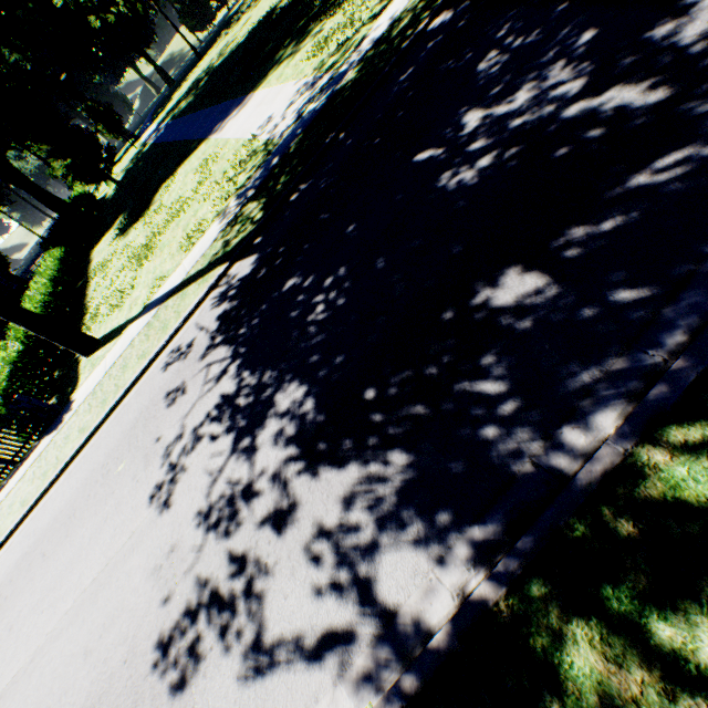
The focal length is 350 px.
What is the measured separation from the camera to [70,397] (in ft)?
40.5

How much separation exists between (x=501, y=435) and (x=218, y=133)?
21.8 m

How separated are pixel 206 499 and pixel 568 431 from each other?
509cm

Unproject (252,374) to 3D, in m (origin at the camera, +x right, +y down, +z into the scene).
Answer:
(-1.82, 0.37, 6.38)

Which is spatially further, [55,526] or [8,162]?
[8,162]

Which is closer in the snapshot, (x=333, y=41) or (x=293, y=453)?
(x=293, y=453)

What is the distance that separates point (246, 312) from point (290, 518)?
15.2ft

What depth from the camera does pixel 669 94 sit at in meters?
4.06

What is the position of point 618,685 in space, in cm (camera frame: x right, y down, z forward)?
(166, 207, 221)

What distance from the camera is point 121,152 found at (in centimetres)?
6769

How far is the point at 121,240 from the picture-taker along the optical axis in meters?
21.0

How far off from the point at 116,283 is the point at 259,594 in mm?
16919

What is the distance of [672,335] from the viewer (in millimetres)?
2996

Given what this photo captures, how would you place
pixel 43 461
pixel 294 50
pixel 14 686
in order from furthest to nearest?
1. pixel 294 50
2. pixel 43 461
3. pixel 14 686

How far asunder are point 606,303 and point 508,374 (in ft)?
3.68

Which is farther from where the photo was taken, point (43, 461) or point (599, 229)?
point (43, 461)

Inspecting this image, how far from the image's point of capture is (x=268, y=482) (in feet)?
16.1

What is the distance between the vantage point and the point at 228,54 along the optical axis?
3491cm

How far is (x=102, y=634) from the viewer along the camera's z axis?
5469 millimetres

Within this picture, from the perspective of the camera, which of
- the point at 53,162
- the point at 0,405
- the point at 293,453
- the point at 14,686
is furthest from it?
the point at 53,162

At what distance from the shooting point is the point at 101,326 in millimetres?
14422

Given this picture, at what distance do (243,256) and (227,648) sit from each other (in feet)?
26.1

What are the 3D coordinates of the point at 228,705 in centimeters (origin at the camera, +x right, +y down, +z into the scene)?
(-134, 374, 377)
